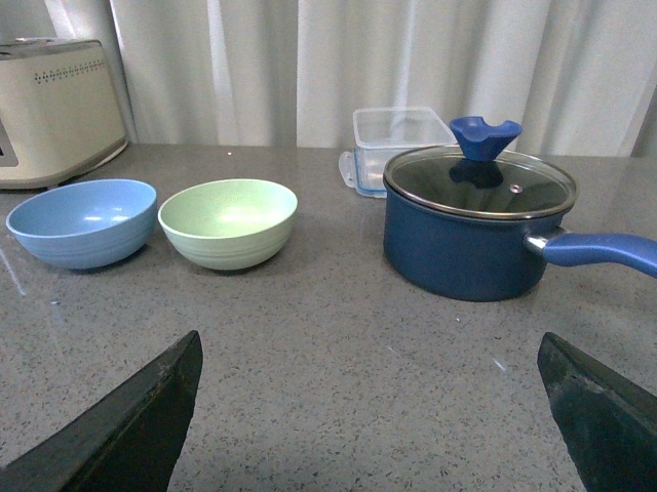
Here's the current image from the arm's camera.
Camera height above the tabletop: 224 mm
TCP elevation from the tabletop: 153 mm
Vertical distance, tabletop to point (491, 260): 47 mm
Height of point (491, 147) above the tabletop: 122 mm
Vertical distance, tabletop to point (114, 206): 30 mm
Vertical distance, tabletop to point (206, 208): 34 mm
